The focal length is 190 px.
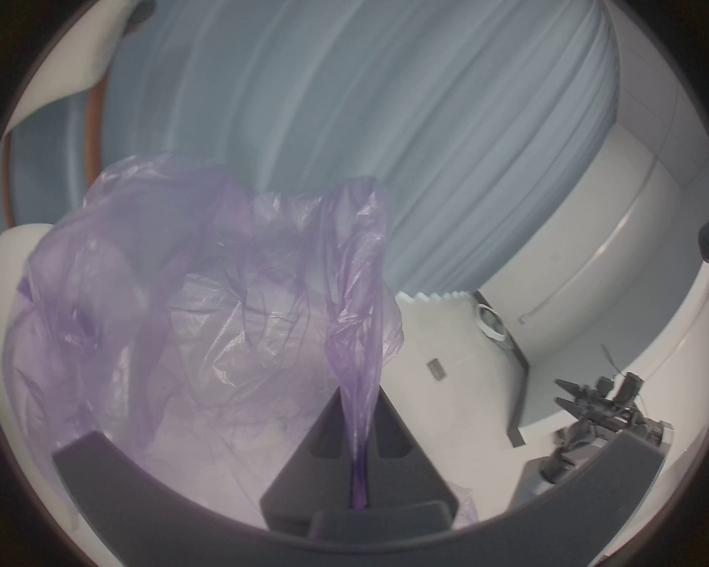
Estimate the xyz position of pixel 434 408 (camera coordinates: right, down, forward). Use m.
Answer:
(0.355, 0.549, 0.722)

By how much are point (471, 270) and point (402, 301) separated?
0.605 m

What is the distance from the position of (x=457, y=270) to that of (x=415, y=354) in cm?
62.9

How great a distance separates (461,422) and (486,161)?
110.9 cm

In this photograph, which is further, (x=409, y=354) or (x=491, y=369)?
(x=491, y=369)

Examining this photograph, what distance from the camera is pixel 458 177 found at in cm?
53.6

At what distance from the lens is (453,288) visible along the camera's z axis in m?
1.397

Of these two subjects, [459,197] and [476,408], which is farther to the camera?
[476,408]

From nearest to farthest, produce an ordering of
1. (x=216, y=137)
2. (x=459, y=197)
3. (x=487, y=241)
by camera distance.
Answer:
(x=216, y=137) → (x=459, y=197) → (x=487, y=241)

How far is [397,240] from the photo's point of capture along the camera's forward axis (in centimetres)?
70.0

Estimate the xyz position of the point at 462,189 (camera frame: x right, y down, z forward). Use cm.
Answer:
(36.9, -32.4, 56.0)

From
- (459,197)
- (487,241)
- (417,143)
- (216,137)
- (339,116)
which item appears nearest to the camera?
(216,137)

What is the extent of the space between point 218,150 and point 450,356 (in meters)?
1.306

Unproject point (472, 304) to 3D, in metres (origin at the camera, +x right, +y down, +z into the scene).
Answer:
(1.184, 0.200, 1.725)

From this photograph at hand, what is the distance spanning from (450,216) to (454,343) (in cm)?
82.1

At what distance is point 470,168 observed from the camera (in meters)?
0.512

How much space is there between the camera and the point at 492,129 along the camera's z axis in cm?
40.4

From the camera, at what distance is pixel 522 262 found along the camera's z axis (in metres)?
1.487

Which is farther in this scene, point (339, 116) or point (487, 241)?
point (487, 241)

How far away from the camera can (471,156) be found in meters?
0.488

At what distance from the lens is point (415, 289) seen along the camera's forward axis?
1147 millimetres

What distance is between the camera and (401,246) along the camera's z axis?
2.347ft

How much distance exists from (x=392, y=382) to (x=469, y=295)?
5.049ft
